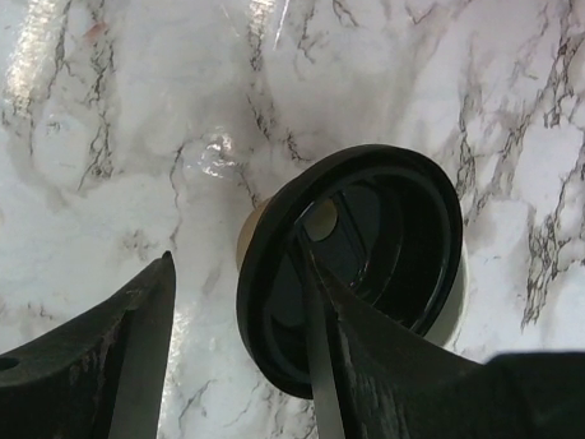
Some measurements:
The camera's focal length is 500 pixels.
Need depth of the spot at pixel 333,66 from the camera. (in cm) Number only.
26.9
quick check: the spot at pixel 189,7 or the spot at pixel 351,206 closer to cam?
spot at pixel 351,206
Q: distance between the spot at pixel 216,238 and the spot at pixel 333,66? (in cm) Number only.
11.1
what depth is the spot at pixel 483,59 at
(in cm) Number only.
29.4
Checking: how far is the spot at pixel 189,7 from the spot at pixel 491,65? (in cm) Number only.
17.6
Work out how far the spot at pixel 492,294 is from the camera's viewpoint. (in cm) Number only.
31.0
